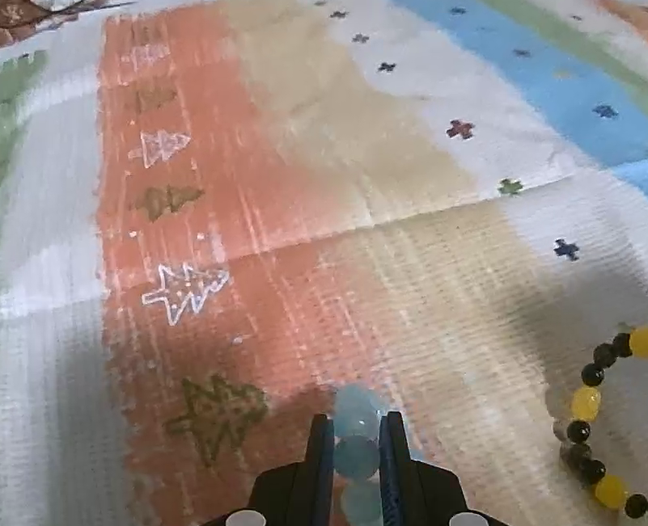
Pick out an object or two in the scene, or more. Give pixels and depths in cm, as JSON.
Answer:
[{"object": "striped blanket", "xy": [428, 165], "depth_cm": 29.7}]

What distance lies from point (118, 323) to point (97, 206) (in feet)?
0.301

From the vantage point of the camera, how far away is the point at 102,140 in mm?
323

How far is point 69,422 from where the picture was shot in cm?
18.3

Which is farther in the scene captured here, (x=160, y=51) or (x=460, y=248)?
(x=160, y=51)

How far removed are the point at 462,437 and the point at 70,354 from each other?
17.5 centimetres

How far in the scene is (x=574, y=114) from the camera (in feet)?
1.140

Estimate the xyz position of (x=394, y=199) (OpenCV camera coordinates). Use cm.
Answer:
(3.9, -3.5, 27.5)

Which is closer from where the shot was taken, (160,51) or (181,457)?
(181,457)

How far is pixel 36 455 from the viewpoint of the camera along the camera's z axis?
0.563 feet

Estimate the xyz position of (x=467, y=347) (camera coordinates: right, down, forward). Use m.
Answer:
(0.063, 0.037, 0.211)

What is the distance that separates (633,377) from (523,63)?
0.322m

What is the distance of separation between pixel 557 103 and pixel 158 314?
33.4 cm

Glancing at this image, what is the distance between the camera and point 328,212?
26.8 cm

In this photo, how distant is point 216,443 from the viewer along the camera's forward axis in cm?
18.0

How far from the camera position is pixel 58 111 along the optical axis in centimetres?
35.4

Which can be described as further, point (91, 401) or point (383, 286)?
point (383, 286)

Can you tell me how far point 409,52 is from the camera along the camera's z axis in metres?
0.411
